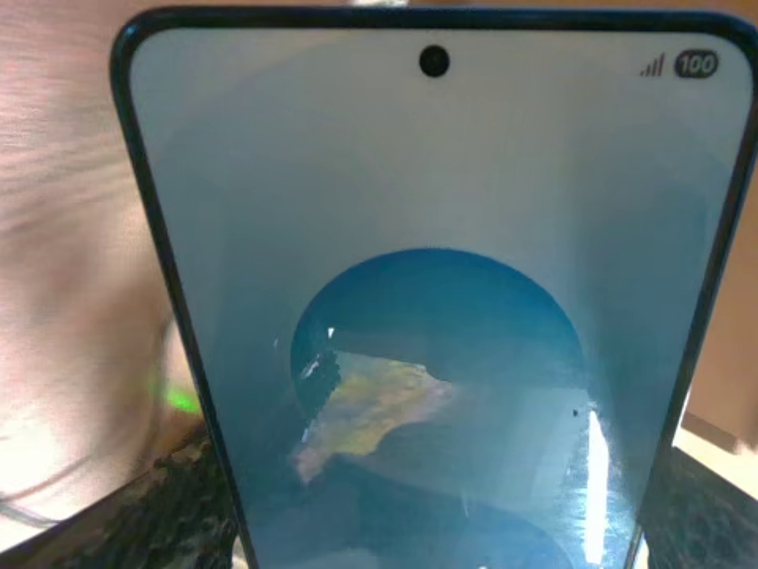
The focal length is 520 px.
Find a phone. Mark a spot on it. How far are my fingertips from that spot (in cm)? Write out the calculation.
Where the fingertips would meet: at (447, 467), depth ≈ 9.5 cm
Phone: at (442, 180), depth ≈ 6.9 cm
Forward = object depth − fingertip depth = 6.9 − 9.5 = -2.6 cm
Right of the fingertips ≈ 0.0 cm
Down from the fingertips ≈ -4.8 cm
Total distance = √(forward² + right² + down²) = √((-2.6)² + 0.0² + (-4.8)²) = 5.5 cm
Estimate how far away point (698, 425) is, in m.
0.947
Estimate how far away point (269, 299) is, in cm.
7.7
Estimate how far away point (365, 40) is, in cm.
6.1
